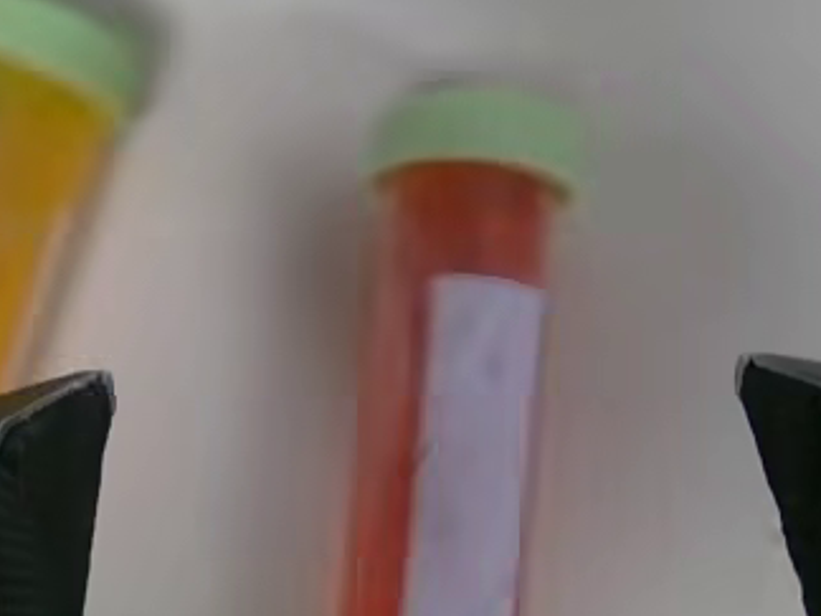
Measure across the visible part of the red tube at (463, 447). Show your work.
Physical span ~ 2.5 cm
Edges: (361, 436), (528, 455)
Apparent span = sqrt((528 - 361)**2 + (455 - 436)**2) = 168 px
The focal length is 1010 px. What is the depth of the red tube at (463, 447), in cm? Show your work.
Depth = focal length * physical span / apparent span = 1010 * 2.5 / 168 = 15.0 cm
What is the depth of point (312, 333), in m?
0.173
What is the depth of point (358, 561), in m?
0.150
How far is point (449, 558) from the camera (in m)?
0.144
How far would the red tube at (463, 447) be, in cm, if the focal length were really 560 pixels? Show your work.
Depth = focal length * physical span / apparent span = 560 * 2.5 / 168 = 8.3 cm
